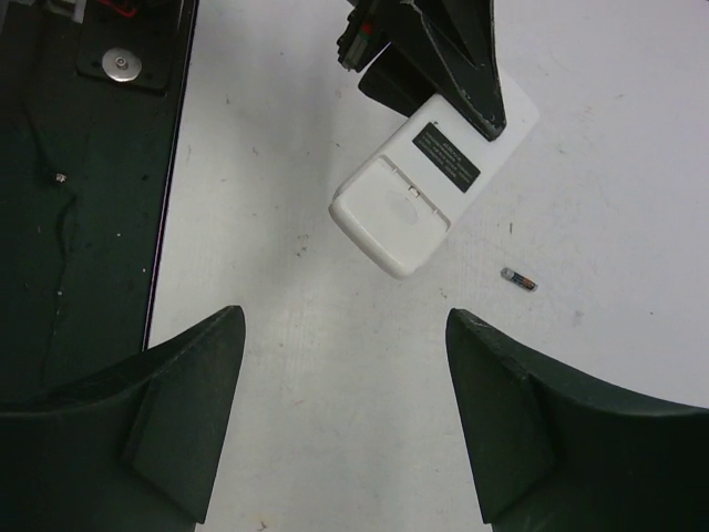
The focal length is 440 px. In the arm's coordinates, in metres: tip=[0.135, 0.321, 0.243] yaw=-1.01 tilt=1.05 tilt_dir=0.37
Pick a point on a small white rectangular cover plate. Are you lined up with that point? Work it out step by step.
Small white rectangular cover plate: at (397, 207)
Spot straight below the gripper: (255, 326)
Gap right in the picture ~ 0.039 m
Gap up in the picture ~ 0.055 m
Picture right, in the arm's axes = (cos(yaw), sin(yaw)) = (cos(-1.01), sin(-1.01)) = (0.532, -0.847)
Picture up, in the arm's axes = (-sin(yaw), cos(yaw)) = (0.847, 0.532)
Move = gap right * picture right + gap up * picture up = 0.039 * (0.532, -0.847) + 0.055 * (0.847, 0.532) = (0.067, -0.004) m
New position = tip + move = (0.135, 0.321) + (0.067, -0.004) = (0.202, 0.317) m
Distance to move = sqrt(0.067**2 + (-0.004)**2) = 0.067 m
Lined up (within 0.02 m)? 0.067 >= 0.02, so no
